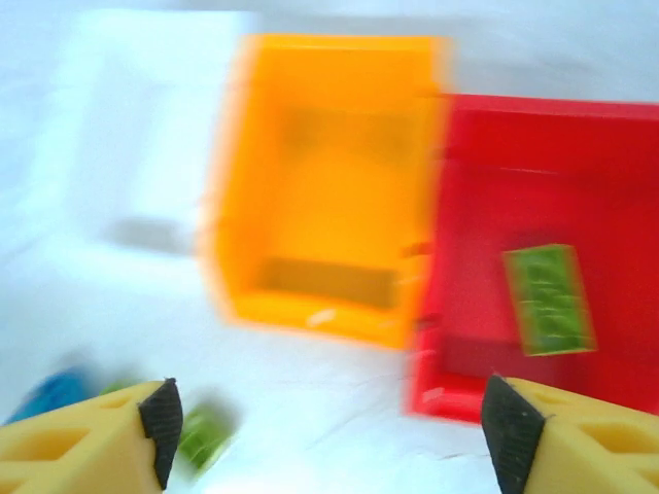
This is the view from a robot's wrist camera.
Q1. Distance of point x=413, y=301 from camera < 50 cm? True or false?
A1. True

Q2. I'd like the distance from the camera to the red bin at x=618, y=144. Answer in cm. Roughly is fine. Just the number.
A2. 21

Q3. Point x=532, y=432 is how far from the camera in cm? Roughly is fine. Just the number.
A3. 8

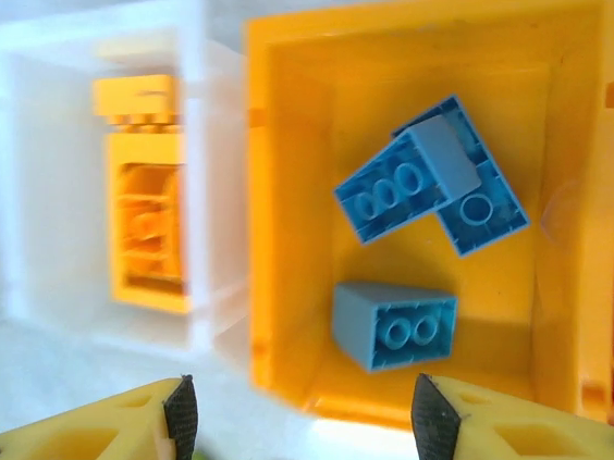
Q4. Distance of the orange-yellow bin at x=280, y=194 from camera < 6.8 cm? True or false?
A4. False

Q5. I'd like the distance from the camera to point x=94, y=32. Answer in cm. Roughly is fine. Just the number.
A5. 18

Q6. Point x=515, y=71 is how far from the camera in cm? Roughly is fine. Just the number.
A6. 19

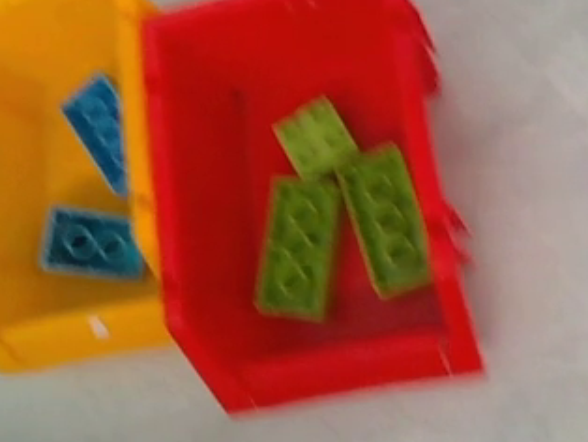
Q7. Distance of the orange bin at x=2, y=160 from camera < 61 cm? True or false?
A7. True

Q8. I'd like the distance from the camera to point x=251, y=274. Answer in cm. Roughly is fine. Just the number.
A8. 37

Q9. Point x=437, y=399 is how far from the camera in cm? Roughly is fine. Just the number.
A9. 34

